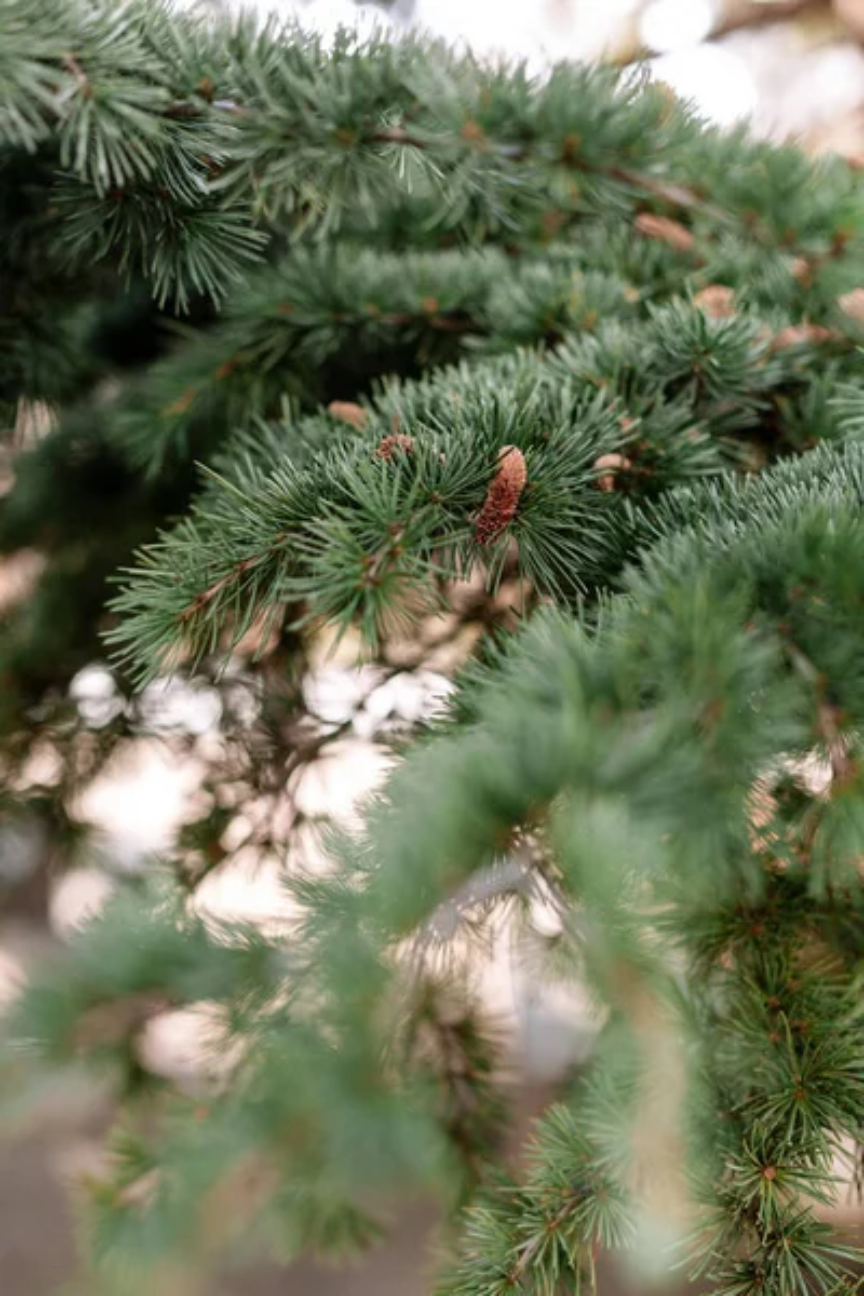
(1) Before I go further, how long is the small pine cone located at (502, 495) (cm)? A rough figure will do. Reply in plain English.
Solution: My estimate is 4 cm.
